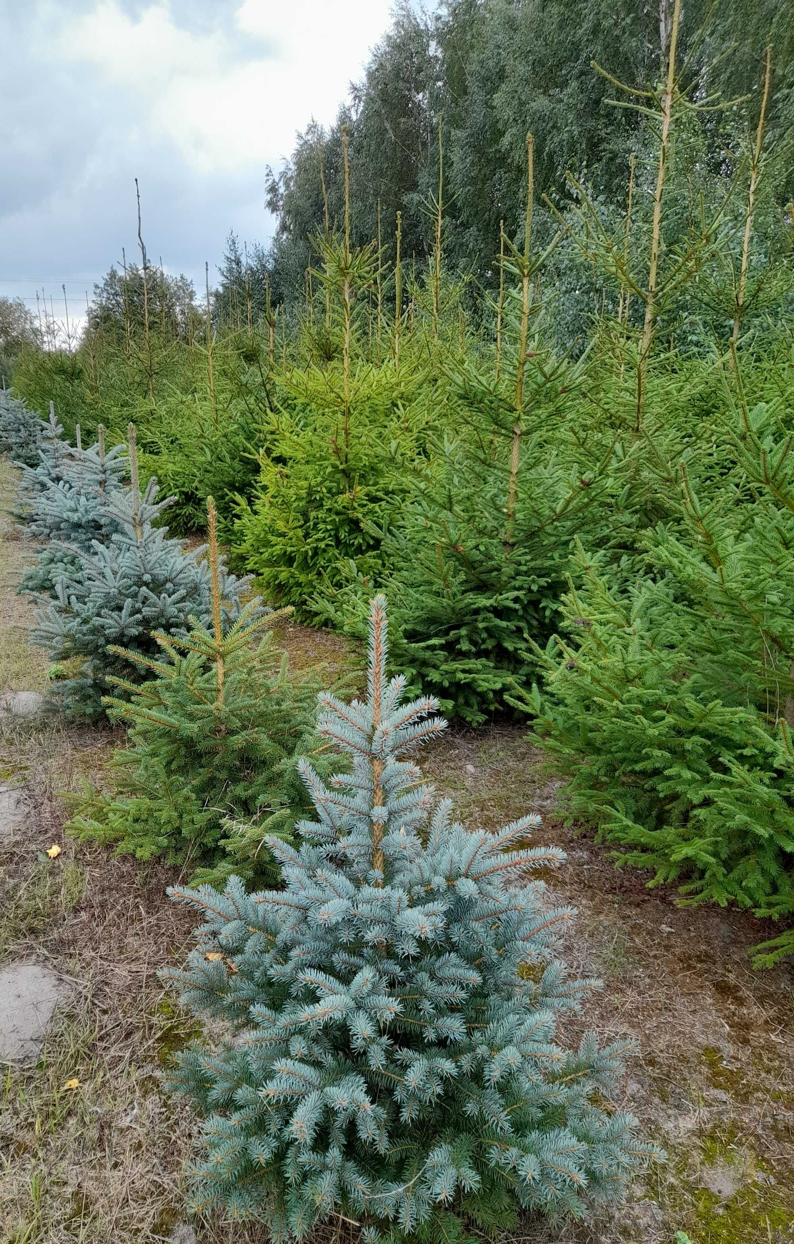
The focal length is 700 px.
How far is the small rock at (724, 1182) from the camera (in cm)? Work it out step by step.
Edge pixels: (701, 1182), (741, 1182)
Actual size ≈ 9.5 cm
Apparent size = 741 - 701 = 40 px
Distance = focal length * actual size / apparent size = 700 * 9.5 / 40 = 166.2 cm
